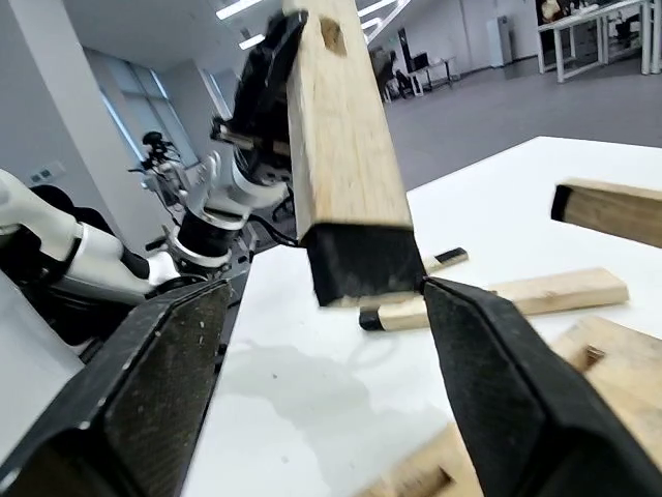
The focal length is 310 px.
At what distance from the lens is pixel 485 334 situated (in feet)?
0.208

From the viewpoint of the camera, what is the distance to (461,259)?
0.413m

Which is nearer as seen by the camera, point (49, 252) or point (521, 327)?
point (521, 327)

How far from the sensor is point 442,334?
0.087 m

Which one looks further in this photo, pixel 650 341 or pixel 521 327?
pixel 650 341

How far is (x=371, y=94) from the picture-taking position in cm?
15.8

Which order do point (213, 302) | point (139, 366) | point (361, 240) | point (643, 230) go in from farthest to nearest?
point (643, 230) → point (361, 240) → point (213, 302) → point (139, 366)

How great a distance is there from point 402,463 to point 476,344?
175 millimetres

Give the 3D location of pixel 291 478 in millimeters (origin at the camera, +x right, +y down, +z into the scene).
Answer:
(-29, 168, 252)

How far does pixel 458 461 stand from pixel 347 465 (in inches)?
3.50

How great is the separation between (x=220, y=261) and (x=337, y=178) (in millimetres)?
277

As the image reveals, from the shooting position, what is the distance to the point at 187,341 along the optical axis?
73 mm

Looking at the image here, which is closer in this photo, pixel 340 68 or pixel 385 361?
pixel 340 68

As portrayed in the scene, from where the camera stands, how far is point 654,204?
0.458 ft

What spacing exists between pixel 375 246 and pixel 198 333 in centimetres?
6.6

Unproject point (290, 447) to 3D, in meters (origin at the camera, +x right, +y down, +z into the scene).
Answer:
(-0.033, 0.158, 0.277)

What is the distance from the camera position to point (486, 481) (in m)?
0.066

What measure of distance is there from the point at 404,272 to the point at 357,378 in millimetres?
226

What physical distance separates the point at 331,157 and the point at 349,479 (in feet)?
0.745

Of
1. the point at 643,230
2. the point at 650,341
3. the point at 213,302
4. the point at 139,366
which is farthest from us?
the point at 650,341

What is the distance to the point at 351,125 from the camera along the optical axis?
14.1cm

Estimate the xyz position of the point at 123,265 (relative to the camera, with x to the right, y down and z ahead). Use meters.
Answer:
(-0.218, -0.003, 0.336)

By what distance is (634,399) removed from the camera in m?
0.183
